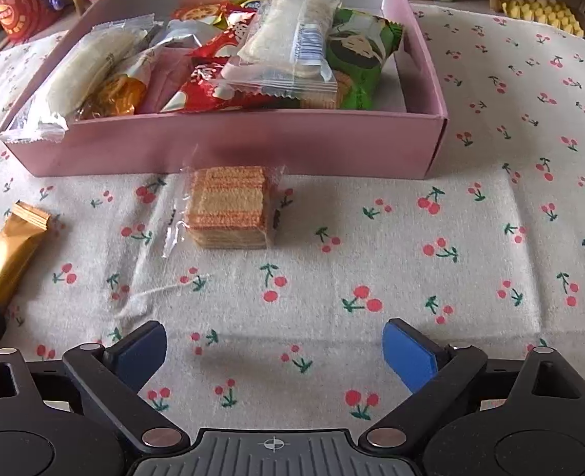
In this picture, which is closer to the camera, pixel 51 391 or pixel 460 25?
pixel 51 391

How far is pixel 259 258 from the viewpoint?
0.178 metres

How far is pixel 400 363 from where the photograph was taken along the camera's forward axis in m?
0.116

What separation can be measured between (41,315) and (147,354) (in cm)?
10.1

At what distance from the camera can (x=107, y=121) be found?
0.168 metres

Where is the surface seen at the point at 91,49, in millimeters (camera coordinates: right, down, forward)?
(-121, -114, 188)

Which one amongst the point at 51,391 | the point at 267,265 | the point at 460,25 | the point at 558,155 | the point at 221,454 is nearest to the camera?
the point at 221,454

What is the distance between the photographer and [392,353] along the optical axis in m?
0.123

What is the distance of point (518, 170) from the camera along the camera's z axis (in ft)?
0.637

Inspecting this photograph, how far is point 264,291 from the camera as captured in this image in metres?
0.170

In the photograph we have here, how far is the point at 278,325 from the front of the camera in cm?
16.1

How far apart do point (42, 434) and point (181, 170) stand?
0.169m

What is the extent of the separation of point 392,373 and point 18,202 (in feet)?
0.736

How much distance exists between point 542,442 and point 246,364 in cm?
12.3

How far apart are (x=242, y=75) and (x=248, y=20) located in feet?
0.234

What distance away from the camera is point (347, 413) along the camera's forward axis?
14.1cm

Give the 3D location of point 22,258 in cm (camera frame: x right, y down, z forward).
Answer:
(-14.7, 1.2, 17.2)

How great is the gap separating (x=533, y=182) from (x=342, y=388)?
15.8 cm

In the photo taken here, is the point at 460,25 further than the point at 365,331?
Yes

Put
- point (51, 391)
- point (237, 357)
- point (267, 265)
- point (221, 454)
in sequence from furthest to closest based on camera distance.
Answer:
1. point (267, 265)
2. point (237, 357)
3. point (51, 391)
4. point (221, 454)

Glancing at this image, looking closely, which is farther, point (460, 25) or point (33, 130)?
point (460, 25)

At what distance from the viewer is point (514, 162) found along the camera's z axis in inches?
7.76

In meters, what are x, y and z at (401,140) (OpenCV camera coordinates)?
(0.052, -0.046, 0.172)
